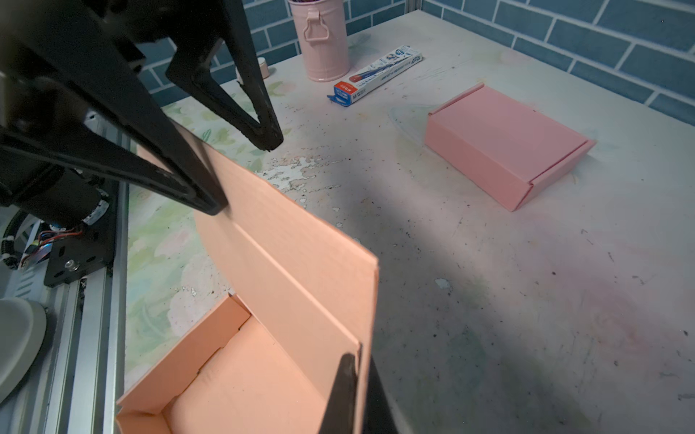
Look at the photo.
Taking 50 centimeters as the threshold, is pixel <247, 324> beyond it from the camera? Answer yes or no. No.
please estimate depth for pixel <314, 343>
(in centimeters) 12.3 centimeters or so.
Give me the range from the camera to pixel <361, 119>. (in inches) Close to 15.9 inches.
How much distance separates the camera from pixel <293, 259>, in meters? Roughly 0.104 meters.
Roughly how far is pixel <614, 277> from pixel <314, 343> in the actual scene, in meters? I'd say 0.288 meters.
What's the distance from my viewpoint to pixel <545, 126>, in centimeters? Around 28.7 centimeters.
